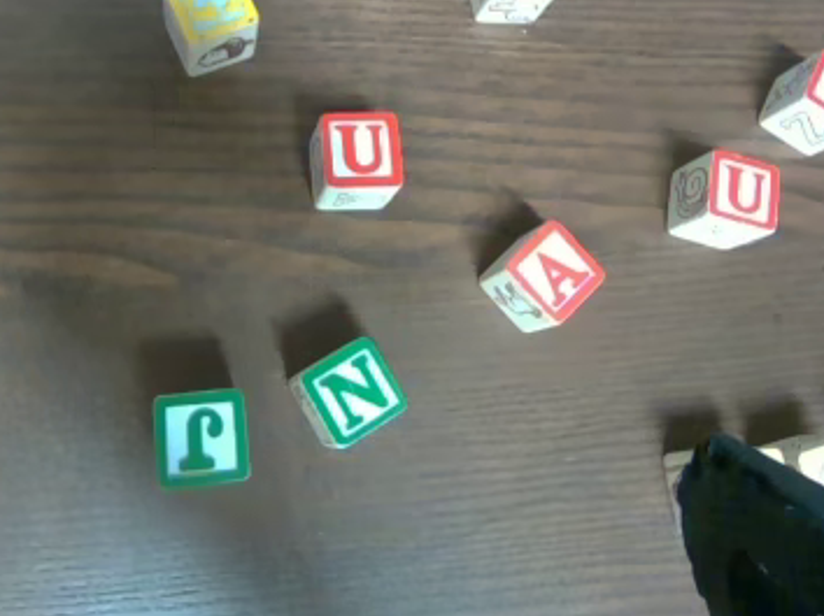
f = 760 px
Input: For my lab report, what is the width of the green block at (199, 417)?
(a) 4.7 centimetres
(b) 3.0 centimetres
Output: (b)
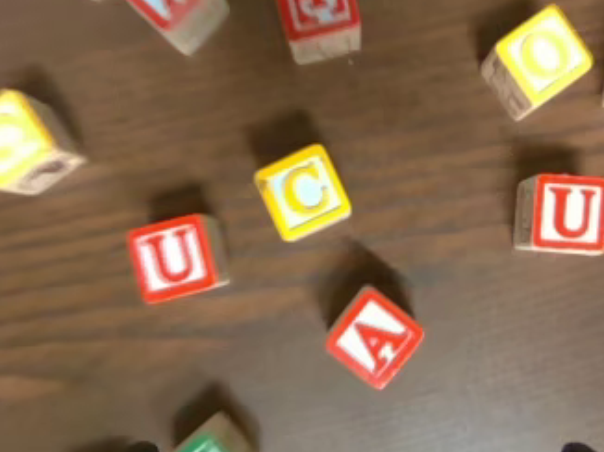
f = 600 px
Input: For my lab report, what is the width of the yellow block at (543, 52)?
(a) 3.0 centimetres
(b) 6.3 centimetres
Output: (a)
